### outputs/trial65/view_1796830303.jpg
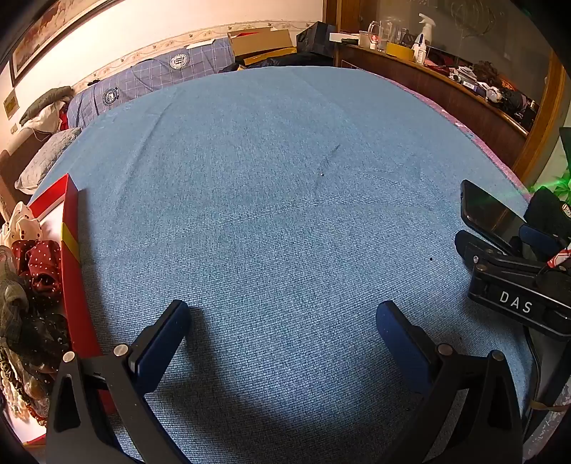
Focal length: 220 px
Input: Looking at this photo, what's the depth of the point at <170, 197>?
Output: The point at <170, 197> sits about 16.3 cm away.
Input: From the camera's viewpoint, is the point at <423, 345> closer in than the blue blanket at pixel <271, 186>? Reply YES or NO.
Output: YES
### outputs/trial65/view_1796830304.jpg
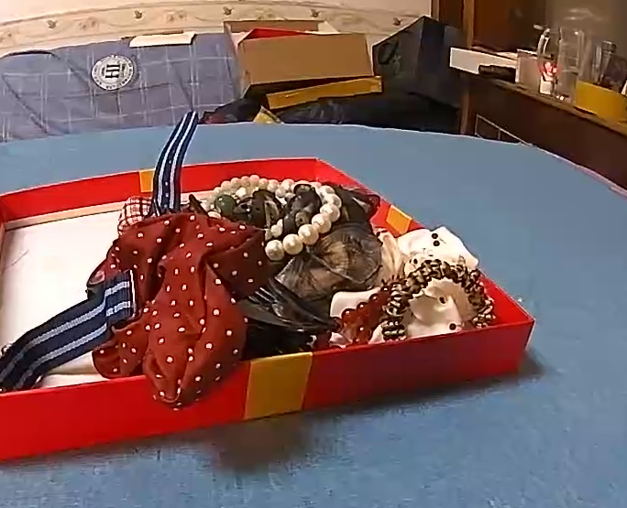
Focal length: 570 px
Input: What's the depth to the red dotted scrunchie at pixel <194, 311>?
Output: 18.3 cm, roughly.
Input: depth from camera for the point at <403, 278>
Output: Depth: 27.4 cm.
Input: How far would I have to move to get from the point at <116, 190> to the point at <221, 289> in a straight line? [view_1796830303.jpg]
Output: Close to 16.8 cm.
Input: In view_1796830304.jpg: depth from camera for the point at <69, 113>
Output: 155.7 cm or so.
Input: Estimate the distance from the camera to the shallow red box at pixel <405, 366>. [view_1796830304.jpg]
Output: About 23.6 cm.
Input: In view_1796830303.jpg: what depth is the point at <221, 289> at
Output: About 11.9 cm.
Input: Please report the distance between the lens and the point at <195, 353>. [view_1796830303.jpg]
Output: I'd say 9.7 cm.
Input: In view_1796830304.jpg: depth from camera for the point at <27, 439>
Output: Around 17.7 cm.
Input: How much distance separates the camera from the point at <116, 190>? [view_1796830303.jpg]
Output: The point at <116, 190> sits about 17.3 cm away.
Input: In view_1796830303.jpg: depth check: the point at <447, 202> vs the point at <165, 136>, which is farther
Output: That would be the point at <165, 136>.
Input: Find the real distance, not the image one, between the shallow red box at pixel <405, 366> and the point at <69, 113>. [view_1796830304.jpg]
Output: About 159.5 cm apart.
